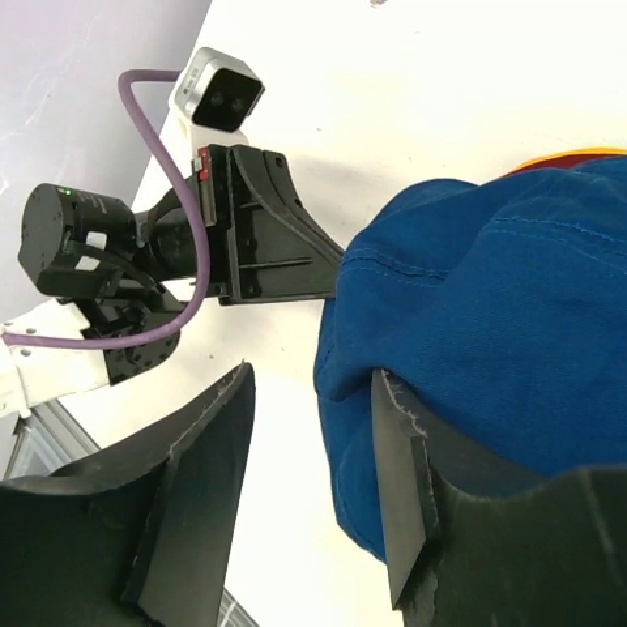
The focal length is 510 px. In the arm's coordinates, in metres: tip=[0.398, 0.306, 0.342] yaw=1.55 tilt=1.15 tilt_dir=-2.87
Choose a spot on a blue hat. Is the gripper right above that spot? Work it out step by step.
Blue hat: at (563, 310)
Where the gripper would land: (535, 402)
Offset right in the image ≈ 0.065 m
Offset up in the image ≈ 0.020 m
Image right, in the arm's axes = (cos(yaw), sin(yaw)) = (cos(1.55), sin(1.55)) = (0.021, 1.000)
Image up, in the arm's axes = (-sin(yaw), cos(yaw)) = (-1.000, 0.021)
Move = offset right × image right + offset up × image up = 0.065 × (0.021, 1.000) + 0.020 × (-1.000, 0.021) = (-0.019, 0.065) m
Target = tip + move = (0.398, 0.306) + (-0.019, 0.065) = (0.379, 0.371) m
Length of the move = √((-0.019)² + 0.065²) = 0.068 m
Lined up (within 0.02 m)? 0.068 ≥ 0.02, so no
